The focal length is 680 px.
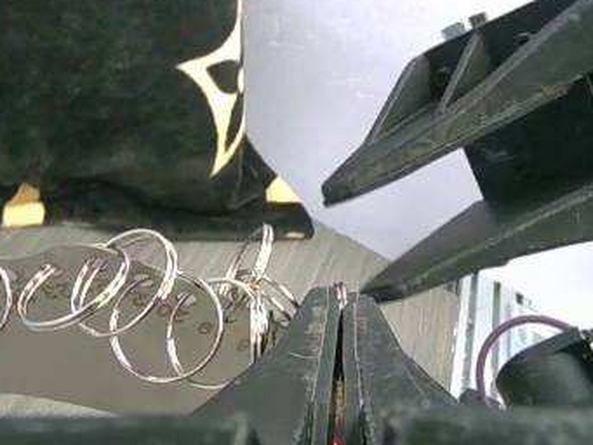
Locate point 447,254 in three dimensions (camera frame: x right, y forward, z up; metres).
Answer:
(0.040, 0.178, -0.009)

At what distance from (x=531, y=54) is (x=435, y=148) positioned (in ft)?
0.12

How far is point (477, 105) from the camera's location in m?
0.17

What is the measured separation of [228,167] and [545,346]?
31.6 cm

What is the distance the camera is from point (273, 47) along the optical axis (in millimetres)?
728

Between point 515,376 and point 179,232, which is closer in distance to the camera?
point 515,376

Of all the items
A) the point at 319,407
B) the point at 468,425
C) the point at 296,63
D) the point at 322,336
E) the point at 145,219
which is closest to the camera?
the point at 468,425

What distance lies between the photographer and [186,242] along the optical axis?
0.62m

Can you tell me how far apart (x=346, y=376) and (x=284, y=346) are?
0.01m

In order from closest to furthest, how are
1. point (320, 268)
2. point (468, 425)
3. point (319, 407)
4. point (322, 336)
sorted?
point (468, 425) → point (319, 407) → point (322, 336) → point (320, 268)

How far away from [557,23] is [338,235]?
0.56m

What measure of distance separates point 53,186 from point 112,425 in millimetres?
552

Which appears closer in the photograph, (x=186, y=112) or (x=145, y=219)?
(x=186, y=112)

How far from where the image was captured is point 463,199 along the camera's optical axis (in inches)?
29.76

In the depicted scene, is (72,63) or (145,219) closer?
(72,63)

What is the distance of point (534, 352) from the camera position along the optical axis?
0.45 m

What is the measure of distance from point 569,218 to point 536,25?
0.06 m

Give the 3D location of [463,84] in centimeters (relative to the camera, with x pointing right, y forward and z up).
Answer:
(4.9, 19.8, 4.1)

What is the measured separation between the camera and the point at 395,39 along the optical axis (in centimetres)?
69.2

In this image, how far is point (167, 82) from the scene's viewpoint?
0.54m

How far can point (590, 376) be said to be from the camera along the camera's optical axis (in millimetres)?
427

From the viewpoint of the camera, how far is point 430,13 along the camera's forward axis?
67.2cm

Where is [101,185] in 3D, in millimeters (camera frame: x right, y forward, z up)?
(-162, 584, 31)
